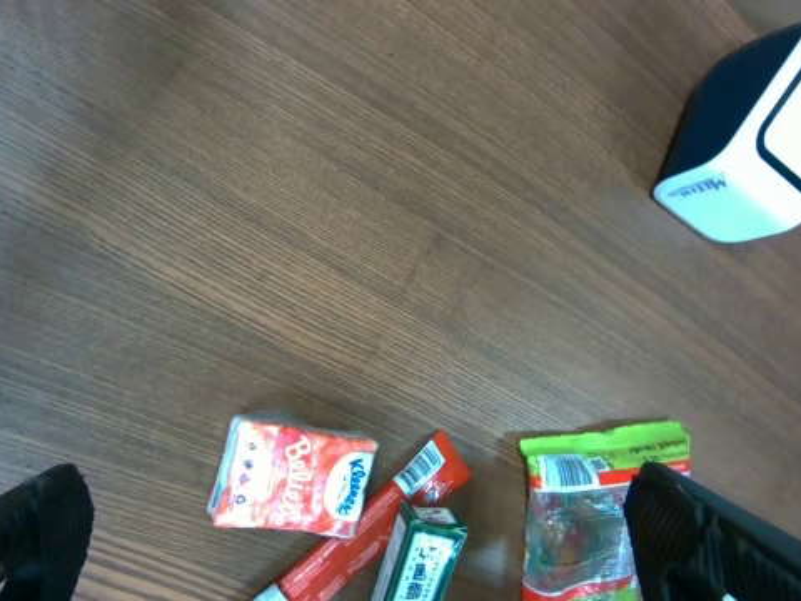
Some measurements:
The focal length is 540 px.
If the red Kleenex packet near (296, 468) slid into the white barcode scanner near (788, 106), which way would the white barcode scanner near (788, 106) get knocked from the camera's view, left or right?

right

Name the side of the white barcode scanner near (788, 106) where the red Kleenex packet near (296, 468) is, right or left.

left

